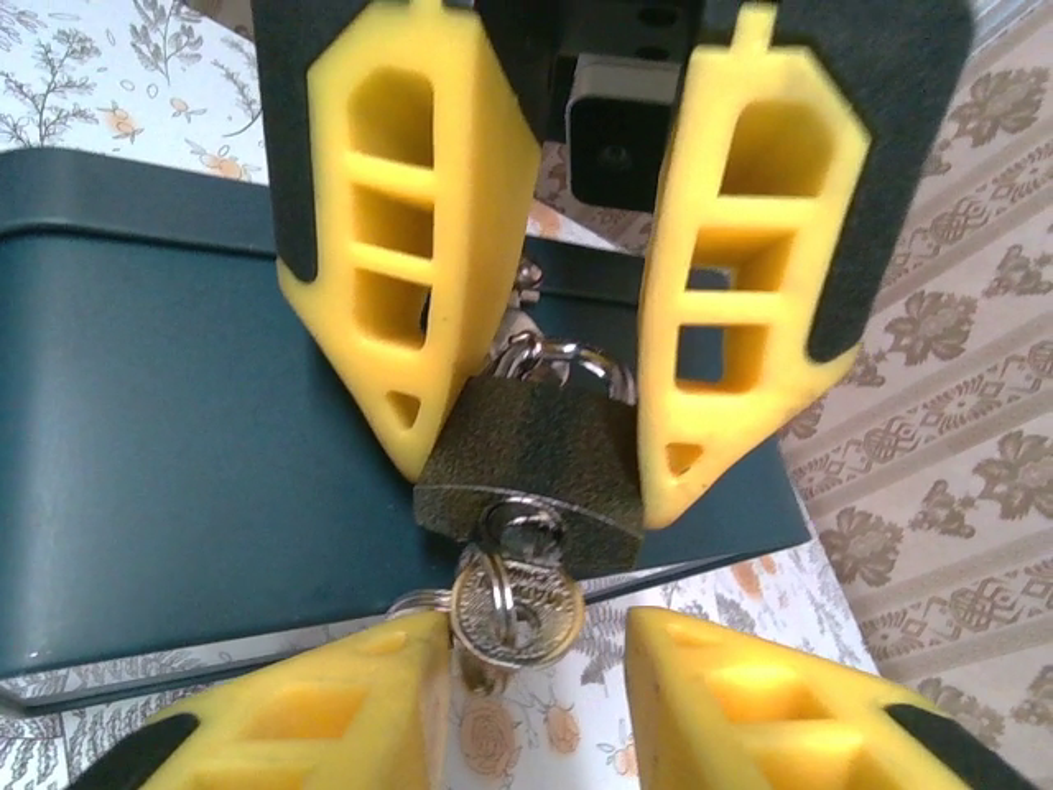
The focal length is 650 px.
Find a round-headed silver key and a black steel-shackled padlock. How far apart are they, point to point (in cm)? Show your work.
Round-headed silver key: at (524, 637), depth ~ 8.7 cm
Black steel-shackled padlock: at (524, 443), depth ~ 8.8 cm
Offset in the image plane ~ 2.6 cm
Depth offset = 8.8 - 8.7 = 0.1 cm
Distance = sqrt(offset in the image plane**2 + depth offset**2) = sqrt(2.6**2 + 0.1**2) = 2.6 cm
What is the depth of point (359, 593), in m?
0.095
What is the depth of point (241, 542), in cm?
8.8
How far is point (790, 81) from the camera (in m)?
0.063
